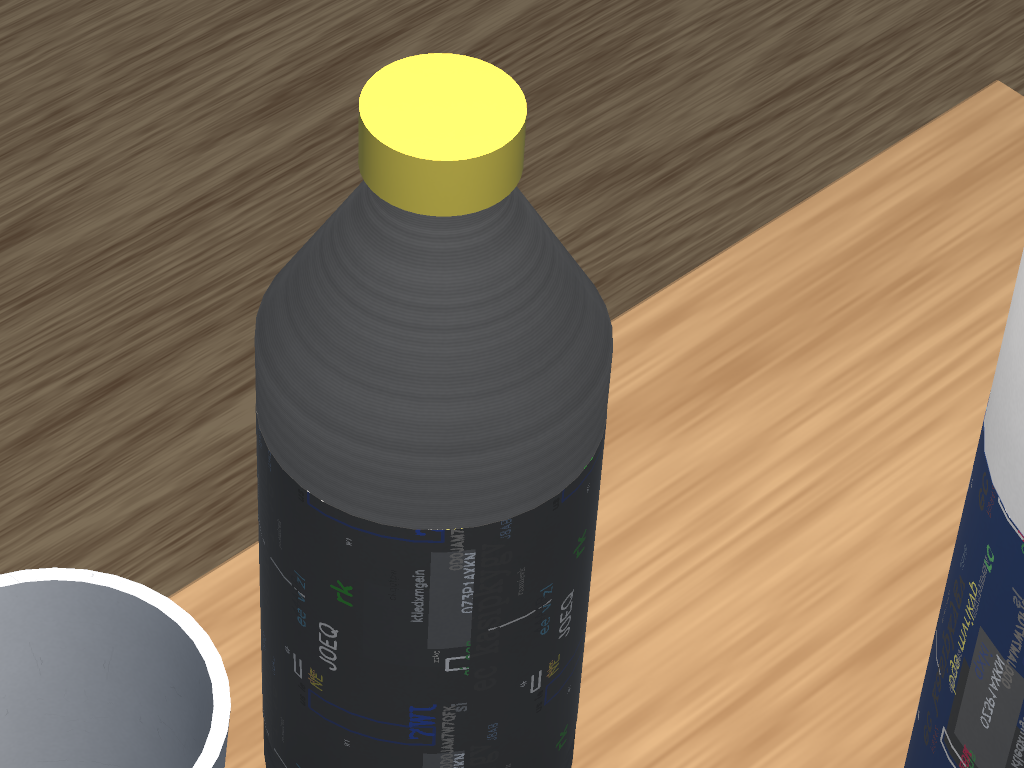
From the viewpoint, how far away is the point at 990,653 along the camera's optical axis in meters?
0.517

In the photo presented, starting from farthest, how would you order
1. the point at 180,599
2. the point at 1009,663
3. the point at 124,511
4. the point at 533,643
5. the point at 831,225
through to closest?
the point at 124,511, the point at 831,225, the point at 180,599, the point at 533,643, the point at 1009,663

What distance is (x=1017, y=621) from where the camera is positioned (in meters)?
0.505

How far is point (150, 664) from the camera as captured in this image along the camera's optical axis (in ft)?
1.766

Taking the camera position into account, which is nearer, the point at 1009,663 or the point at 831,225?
the point at 1009,663

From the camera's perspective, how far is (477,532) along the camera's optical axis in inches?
21.71

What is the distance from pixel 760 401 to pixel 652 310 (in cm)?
4.1

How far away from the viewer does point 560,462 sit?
1.808 feet

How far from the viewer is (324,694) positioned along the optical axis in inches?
23.36

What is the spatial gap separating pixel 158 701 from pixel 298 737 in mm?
73

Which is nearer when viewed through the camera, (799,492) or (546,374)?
(546,374)

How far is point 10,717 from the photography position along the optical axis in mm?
551

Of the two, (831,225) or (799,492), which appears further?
(831,225)

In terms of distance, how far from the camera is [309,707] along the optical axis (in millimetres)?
601

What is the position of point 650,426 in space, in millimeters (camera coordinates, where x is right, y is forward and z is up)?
(34, 725, -11)

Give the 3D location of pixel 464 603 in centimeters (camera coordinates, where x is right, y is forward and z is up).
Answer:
(-0.9, 56.5, -4.2)

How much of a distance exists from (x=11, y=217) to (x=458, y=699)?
131.3cm

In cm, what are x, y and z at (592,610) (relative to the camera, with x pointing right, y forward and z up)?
(1.9, 68.2, -5.3)

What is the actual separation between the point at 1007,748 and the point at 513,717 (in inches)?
4.56

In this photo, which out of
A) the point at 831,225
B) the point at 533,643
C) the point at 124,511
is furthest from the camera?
the point at 124,511

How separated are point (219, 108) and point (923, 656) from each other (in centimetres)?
131.6

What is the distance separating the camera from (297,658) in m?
0.593

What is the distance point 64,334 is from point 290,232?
0.165m
